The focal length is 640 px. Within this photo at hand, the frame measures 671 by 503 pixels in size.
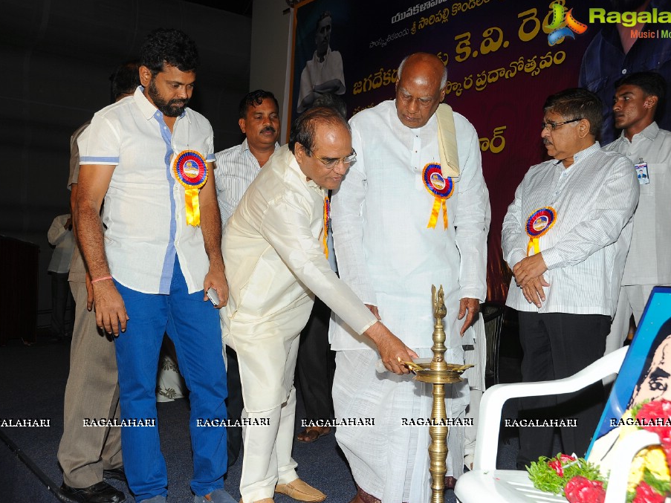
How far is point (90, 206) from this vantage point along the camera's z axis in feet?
7.28

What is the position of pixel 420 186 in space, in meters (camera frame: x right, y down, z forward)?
(0.33, -0.25, 2.47)

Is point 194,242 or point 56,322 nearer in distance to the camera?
point 194,242

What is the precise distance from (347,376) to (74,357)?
106 cm

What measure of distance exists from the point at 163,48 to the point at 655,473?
194cm

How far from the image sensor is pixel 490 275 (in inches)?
179

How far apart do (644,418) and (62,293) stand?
699cm

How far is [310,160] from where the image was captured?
218 cm

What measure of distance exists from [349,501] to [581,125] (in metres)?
1.77

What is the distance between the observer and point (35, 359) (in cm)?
597

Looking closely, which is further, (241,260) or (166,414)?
(166,414)

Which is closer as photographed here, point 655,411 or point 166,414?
point 655,411

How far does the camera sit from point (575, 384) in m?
1.63

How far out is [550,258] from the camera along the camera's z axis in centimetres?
250

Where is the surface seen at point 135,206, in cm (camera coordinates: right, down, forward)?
(-71, -16, 230)

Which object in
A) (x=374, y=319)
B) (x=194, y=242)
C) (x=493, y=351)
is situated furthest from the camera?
(x=493, y=351)

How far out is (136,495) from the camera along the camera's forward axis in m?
2.29

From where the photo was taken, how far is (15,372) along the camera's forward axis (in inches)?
208

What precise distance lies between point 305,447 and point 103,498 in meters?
1.14

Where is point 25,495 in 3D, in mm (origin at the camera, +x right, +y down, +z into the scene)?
(-1272, 1001, 2654)

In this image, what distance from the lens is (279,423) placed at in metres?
2.47

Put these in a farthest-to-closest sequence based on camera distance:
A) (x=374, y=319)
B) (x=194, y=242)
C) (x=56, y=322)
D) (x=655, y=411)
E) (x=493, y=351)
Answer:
1. (x=56, y=322)
2. (x=493, y=351)
3. (x=194, y=242)
4. (x=374, y=319)
5. (x=655, y=411)

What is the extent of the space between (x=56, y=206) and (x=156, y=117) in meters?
5.94
